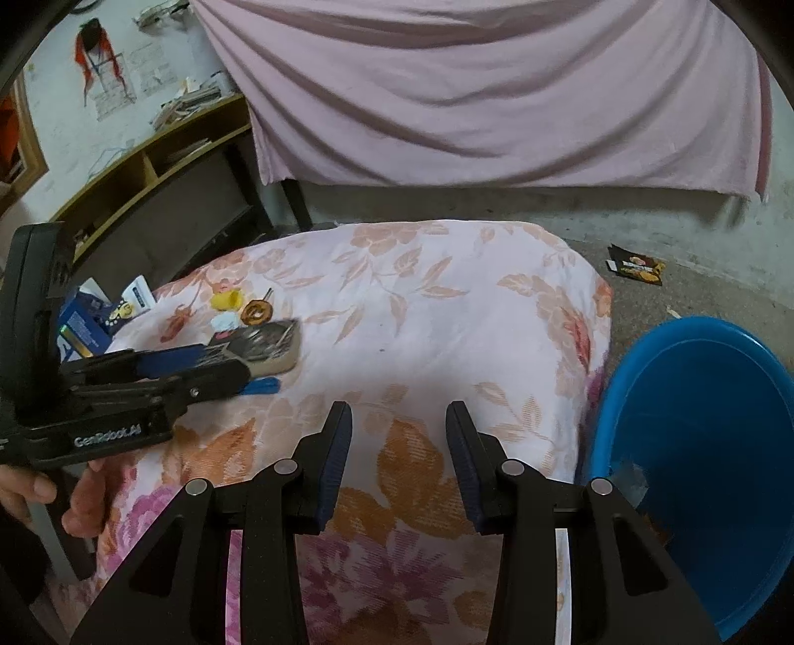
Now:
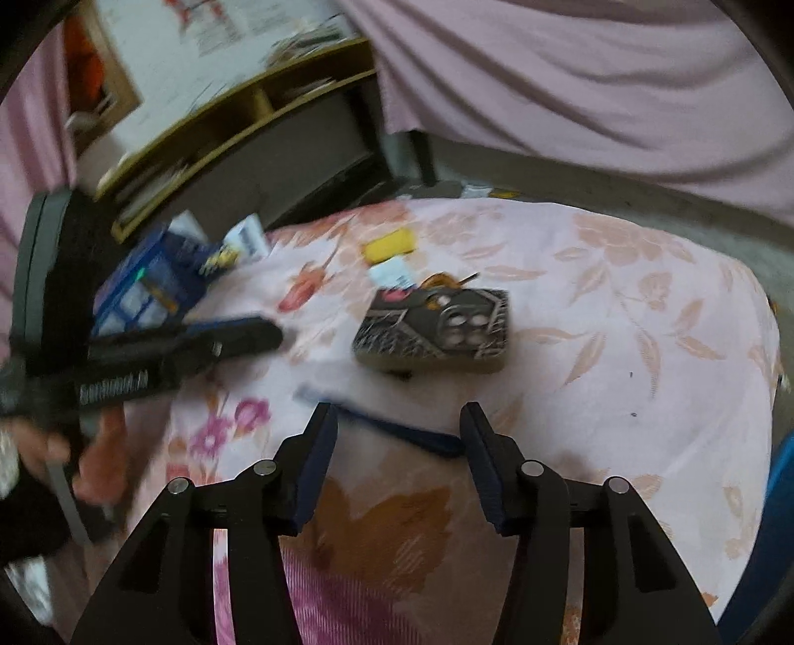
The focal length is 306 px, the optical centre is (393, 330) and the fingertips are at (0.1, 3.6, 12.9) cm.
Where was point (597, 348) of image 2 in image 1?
[358, 315]
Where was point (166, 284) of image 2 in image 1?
[82, 335]
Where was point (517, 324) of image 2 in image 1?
[304, 315]
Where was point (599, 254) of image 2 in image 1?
[365, 251]
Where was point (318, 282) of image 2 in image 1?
[186, 317]
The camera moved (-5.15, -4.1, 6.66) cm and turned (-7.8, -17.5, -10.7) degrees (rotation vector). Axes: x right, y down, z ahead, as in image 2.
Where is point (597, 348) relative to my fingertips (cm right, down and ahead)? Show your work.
Same point in image 1: (358, 315)
Lens distortion: too large to triangulate
Estimated depth ≈ 11.3 cm
Right of the camera ≈ 9.0 cm
Down from the camera ≈ 0.8 cm
Offset = (right, down, depth) − fingertips = (9.0, 0.8, 11.3) − (0.1, 3.6, 12.9) = (8.9, -2.8, -1.6) cm
Is that point where the fingertips would close? no
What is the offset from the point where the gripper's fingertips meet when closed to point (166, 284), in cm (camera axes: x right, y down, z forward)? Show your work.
Same point in image 1: (82, 335)
Lens distortion: too large to triangulate
Estimated depth ≈ 20.9 cm
Right of the camera ≈ -19.7 cm
Down from the camera ≈ -4.1 cm
Offset = (right, down, depth) − fingertips = (-19.7, -4.1, 20.9) − (0.1, 3.6, 12.9) = (-19.8, -7.7, 8.0) cm
Is that point where the fingertips would close? no
